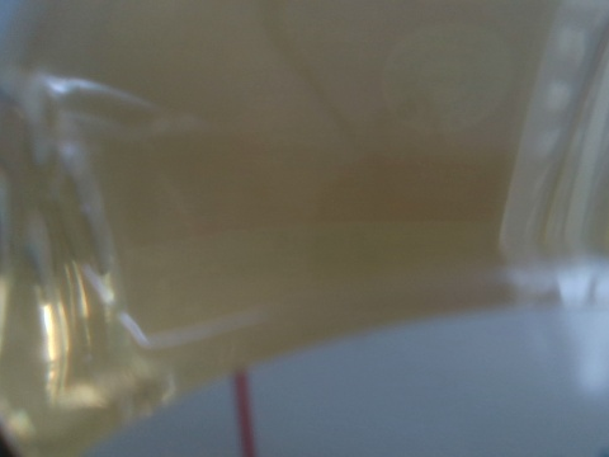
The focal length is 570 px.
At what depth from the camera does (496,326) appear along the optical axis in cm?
22.6

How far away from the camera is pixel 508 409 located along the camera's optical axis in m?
0.111

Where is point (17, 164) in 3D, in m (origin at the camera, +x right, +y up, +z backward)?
(-0.113, 0.025, -0.238)

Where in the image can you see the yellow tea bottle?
[317,202]

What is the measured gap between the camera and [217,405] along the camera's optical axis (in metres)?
0.203

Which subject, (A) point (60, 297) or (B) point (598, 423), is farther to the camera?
(A) point (60, 297)

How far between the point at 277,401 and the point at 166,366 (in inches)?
1.69

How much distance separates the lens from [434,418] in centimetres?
20.8

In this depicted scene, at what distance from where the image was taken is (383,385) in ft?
0.709

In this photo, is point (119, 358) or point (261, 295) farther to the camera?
point (261, 295)

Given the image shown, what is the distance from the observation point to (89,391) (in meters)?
0.198

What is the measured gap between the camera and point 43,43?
22.7cm

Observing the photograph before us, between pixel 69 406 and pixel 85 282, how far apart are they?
0.148ft

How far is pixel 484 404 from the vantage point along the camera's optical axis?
8.05 inches

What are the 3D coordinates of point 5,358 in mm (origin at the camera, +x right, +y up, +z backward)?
(-101, -44, -204)

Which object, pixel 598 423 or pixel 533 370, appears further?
pixel 533 370

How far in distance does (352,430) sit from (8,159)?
0.169m

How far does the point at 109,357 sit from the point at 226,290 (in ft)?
0.177
